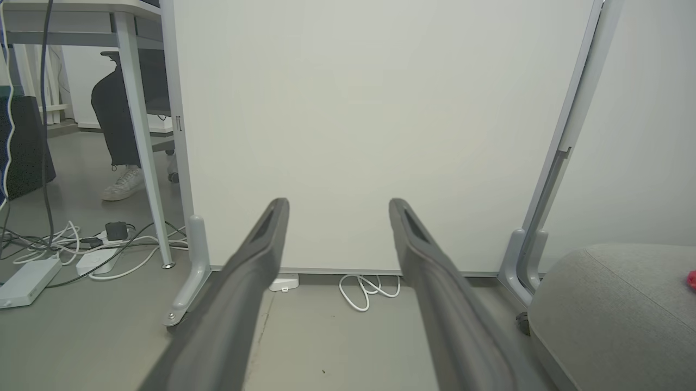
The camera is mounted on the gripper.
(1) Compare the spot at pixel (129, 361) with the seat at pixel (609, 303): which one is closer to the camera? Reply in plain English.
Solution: Comparing how far the spot at pixel (129, 361) and the seat at pixel (609, 303) are from the camera, the nearer is the seat at pixel (609, 303).
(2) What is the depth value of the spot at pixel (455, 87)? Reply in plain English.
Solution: From the lens, the spot at pixel (455, 87) is about 64.5cm away.
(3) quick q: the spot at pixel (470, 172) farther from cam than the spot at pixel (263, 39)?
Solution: yes
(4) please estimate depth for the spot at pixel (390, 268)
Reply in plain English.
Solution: The spot at pixel (390, 268) has a depth from the camera of 82.7cm.
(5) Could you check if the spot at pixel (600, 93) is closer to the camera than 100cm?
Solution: yes
